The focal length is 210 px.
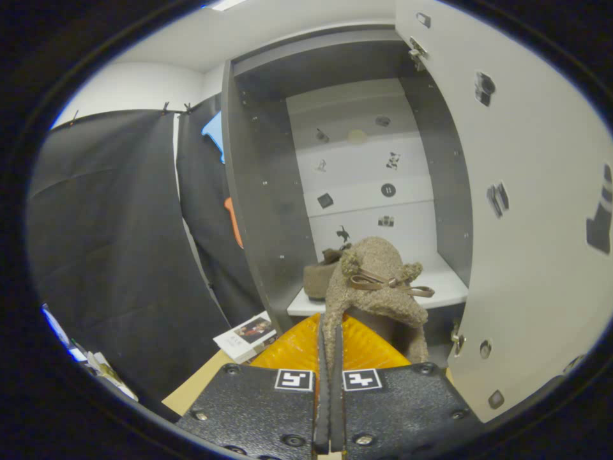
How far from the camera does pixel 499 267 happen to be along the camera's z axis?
5.97 inches

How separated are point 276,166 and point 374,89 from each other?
390mm

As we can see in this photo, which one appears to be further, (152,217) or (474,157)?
(152,217)

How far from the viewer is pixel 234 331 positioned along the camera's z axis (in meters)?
0.592

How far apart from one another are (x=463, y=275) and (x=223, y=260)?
2.992 ft

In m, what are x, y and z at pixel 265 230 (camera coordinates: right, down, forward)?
(-0.072, 0.000, 0.368)

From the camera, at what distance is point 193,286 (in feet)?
2.978

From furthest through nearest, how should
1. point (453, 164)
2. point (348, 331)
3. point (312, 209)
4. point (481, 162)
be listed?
point (312, 209) > point (453, 164) > point (481, 162) > point (348, 331)

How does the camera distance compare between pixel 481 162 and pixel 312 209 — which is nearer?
pixel 481 162

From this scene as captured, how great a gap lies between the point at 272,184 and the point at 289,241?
139 mm

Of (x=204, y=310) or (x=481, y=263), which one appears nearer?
(x=481, y=263)

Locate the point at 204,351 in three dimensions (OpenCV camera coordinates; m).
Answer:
(-0.578, 0.730, 0.847)

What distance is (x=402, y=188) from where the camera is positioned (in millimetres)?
478

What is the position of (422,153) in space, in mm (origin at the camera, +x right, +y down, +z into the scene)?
(288, -229, 442)

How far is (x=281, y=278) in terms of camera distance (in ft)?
1.244

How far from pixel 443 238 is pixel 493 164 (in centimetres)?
32.0

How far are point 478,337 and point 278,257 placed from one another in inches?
14.70

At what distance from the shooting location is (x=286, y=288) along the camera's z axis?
387mm

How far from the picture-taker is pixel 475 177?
0.611 ft

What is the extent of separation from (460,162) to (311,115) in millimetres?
430

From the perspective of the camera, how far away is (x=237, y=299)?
928 mm

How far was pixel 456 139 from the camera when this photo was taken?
0.232m

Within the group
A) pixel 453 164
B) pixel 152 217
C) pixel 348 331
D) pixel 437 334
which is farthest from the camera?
pixel 152 217
